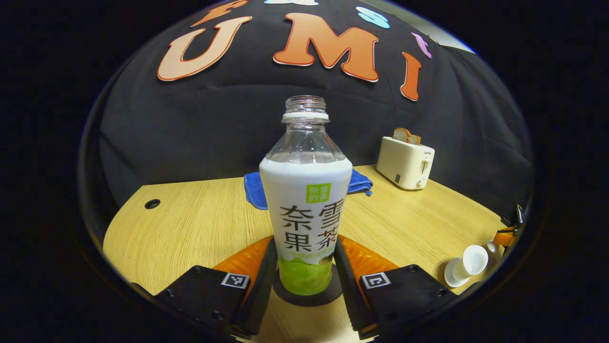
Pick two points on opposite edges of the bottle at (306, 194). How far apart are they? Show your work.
Actual span ≈ 5.2 cm
Endpoints: (263, 186), (344, 202)
Span in the image = √((344 - 263)² + (202 - 186)²) = 83 px
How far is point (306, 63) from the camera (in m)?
0.355
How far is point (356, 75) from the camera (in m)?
0.416
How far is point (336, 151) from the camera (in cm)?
9.1
